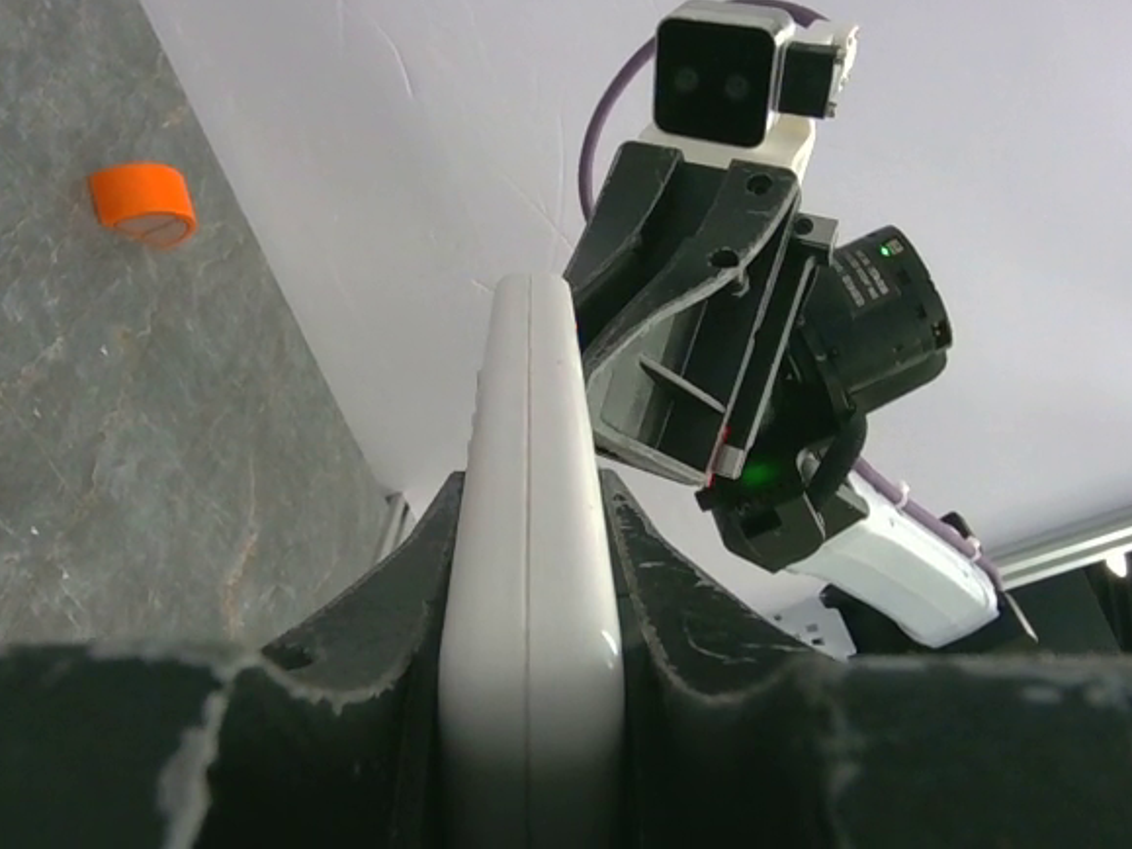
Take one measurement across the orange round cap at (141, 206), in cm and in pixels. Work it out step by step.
Physical span ≈ 4.7 cm
Edges: (141, 163), (141, 241)
Span in the image = 241 − 163 = 78 px
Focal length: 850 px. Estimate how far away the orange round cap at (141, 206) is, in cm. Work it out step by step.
Distance = focal length × physical span ÷ span in the image = 850 × 4.7 ÷ 78 = 51.2 cm
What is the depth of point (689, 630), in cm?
8.1
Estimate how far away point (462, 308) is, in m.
0.773
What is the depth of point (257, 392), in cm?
61.1
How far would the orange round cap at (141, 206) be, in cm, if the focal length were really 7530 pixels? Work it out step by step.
Distance = focal length × physical span ÷ span in the image = 7530 × 4.7 ÷ 78 = 453.7 cm
